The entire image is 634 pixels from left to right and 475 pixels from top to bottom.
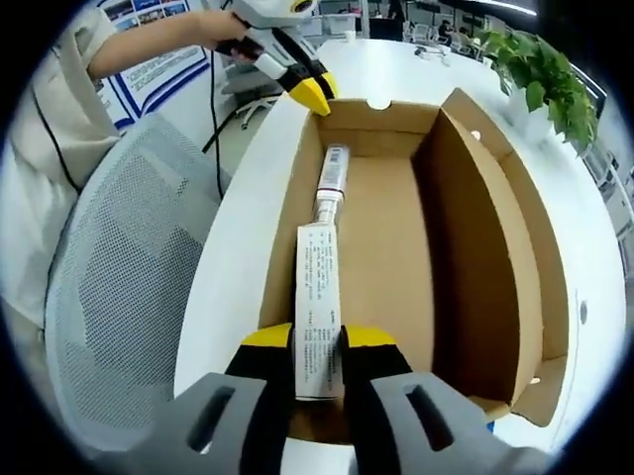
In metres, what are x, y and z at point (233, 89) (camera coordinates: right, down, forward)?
(-0.787, -1.346, 1.479)

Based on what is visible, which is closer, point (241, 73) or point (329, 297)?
point (329, 297)

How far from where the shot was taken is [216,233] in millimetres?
240

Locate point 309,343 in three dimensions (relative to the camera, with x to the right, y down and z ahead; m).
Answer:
(-0.005, 0.063, 0.107)

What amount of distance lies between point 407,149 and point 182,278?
35.3 centimetres

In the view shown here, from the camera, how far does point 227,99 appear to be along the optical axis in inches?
71.03

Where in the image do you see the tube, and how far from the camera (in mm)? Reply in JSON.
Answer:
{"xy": [334, 171], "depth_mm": 222}

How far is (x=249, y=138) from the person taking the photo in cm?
173.2

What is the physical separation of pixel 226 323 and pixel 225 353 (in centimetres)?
3.3

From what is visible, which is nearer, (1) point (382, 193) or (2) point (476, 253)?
(2) point (476, 253)

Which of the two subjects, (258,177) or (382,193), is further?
(258,177)

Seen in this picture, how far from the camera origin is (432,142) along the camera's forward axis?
0.211 meters

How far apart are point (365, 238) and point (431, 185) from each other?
10.7 centimetres

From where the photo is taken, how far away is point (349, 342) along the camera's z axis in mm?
89

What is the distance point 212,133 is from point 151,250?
2.065 m

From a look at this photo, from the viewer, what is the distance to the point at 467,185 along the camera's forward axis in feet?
0.486

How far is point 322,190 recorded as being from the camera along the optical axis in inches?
8.29

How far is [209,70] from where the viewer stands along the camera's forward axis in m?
1.390
